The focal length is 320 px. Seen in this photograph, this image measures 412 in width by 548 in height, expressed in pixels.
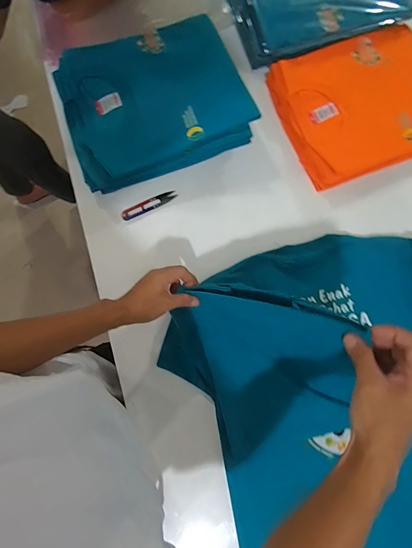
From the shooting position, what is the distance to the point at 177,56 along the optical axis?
0.651 metres

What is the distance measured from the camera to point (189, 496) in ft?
1.815

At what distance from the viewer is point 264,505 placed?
550 mm

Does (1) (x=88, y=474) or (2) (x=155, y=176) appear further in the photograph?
(2) (x=155, y=176)

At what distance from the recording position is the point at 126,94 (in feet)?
2.089

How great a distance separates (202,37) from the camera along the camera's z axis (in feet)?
2.171

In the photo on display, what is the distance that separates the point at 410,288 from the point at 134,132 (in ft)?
2.017

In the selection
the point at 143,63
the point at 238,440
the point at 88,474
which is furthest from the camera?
the point at 143,63

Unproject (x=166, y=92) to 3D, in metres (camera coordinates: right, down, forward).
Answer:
(-0.079, -0.359, 0.629)

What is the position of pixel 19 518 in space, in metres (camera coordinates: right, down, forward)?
(-0.141, 0.185, 0.237)

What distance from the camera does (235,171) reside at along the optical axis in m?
0.678

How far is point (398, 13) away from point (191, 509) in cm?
105.6

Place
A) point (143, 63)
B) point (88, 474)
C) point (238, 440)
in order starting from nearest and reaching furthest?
point (88, 474) → point (238, 440) → point (143, 63)

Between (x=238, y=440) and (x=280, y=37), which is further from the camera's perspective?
(x=280, y=37)

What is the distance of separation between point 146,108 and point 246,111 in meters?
0.196

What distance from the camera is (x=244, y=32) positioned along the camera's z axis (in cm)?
70.9

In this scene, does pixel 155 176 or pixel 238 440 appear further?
pixel 155 176

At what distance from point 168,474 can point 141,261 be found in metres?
0.394

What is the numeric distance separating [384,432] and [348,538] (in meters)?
0.105

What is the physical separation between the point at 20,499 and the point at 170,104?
2.080 ft

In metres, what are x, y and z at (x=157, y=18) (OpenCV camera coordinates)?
(-0.124, -0.658, 0.819)

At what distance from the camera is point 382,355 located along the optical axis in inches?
15.61

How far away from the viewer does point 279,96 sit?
66.1 cm
